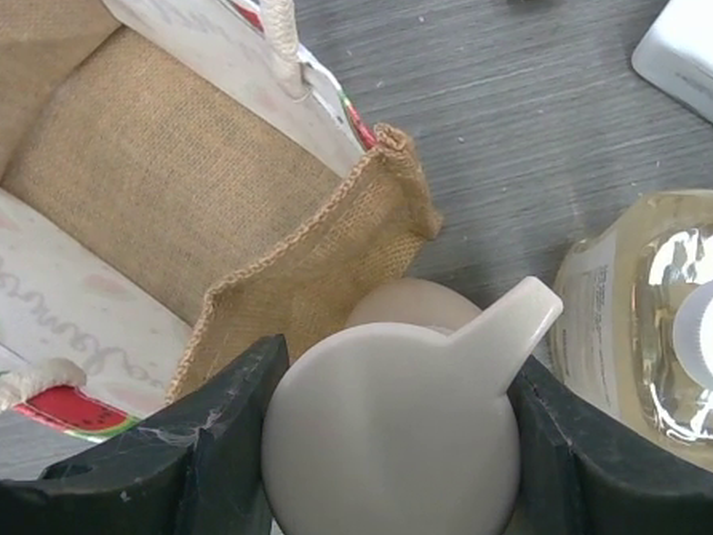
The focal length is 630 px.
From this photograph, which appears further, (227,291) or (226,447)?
(227,291)

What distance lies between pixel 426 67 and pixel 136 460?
0.299 metres

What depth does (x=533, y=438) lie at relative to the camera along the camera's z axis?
3.71 inches

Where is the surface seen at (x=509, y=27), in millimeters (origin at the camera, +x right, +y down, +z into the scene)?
(82, -128, 334)

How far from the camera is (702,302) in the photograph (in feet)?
0.482

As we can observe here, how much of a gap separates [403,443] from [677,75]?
0.887ft

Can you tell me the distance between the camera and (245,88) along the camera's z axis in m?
0.324

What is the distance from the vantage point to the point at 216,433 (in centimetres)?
9.0

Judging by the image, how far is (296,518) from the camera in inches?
4.21

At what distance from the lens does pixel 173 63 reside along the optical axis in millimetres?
361

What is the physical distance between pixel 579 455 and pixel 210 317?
13.3 cm

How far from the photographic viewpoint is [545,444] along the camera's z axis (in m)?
0.086

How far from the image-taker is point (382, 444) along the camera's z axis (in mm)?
107

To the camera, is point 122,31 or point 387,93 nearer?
point 387,93

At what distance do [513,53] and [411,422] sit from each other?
10.87 inches

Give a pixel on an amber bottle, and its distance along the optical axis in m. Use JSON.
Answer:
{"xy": [683, 331], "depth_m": 0.152}

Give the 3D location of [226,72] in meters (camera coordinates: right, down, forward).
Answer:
(-0.065, -0.098, 0.321)

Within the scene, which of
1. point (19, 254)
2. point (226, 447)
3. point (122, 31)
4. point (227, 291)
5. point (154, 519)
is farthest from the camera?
point (122, 31)
